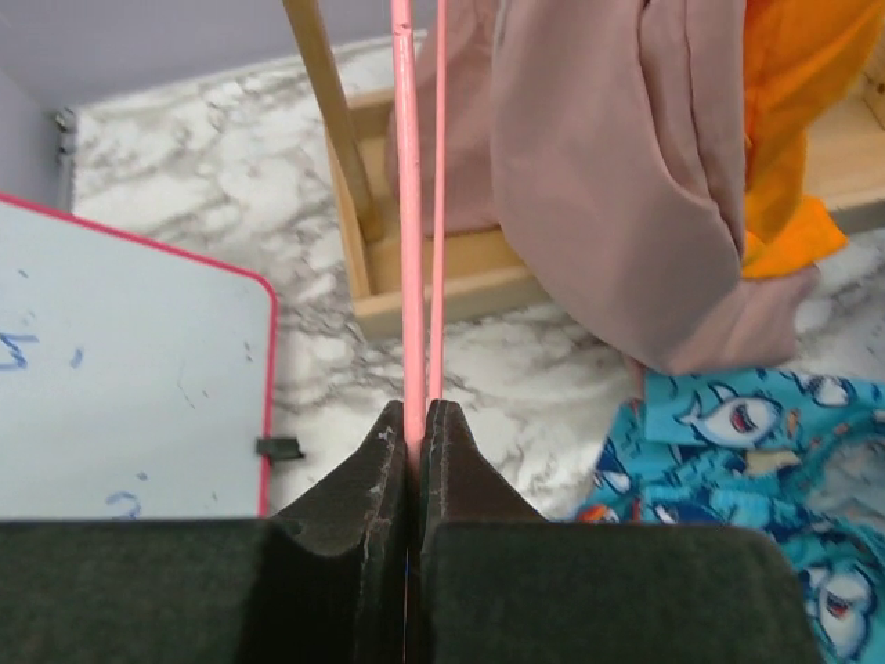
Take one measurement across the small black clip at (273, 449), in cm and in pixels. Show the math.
Actual span ~ 3.3 cm
Edge pixels: (256, 449), (300, 449)
Span in pixels = 300 - 256 = 44 px
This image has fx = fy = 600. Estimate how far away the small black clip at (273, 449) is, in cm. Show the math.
Distance from the camera = focal length * actual span / span in pixels = 600 * 3.3 / 44 = 45.0 cm
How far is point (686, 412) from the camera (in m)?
0.45
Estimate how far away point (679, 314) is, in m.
0.32
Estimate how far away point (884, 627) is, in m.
0.42
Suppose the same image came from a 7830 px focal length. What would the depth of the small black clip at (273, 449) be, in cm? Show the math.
Distance from the camera = focal length * actual span / span in pixels = 7830 * 3.3 / 44 = 587.2 cm
